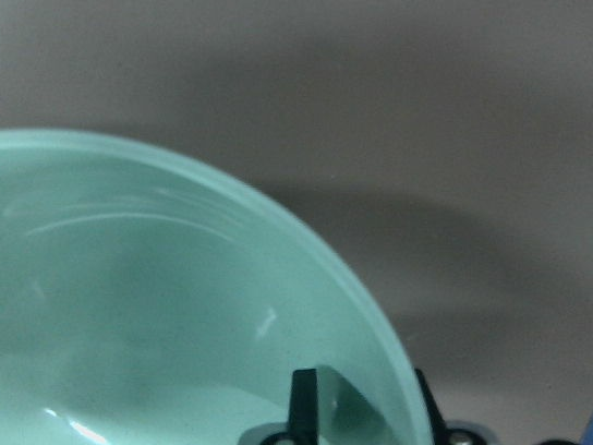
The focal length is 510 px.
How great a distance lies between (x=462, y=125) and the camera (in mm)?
154

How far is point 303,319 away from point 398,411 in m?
0.04

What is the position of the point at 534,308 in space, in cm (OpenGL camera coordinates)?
(7.9, -2.8, -16.4)

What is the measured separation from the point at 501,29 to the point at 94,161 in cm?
12.2

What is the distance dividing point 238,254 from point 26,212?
0.194ft

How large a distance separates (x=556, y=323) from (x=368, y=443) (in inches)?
2.94

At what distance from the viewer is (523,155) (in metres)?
0.15

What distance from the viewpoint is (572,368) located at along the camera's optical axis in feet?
0.55

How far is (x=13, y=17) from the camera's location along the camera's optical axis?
0.15 meters

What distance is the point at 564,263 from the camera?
0.528 feet

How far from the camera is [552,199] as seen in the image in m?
0.16

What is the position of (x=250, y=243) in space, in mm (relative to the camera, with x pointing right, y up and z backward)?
(-14, -6, -153)

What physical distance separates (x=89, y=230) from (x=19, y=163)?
0.03 m

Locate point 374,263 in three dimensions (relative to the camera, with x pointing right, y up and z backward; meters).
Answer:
(0.025, -0.013, -0.164)

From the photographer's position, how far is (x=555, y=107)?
0.15m

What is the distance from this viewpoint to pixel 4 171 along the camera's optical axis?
0.13m

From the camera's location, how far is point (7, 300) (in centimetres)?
15.2

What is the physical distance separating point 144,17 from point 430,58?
3.38 inches
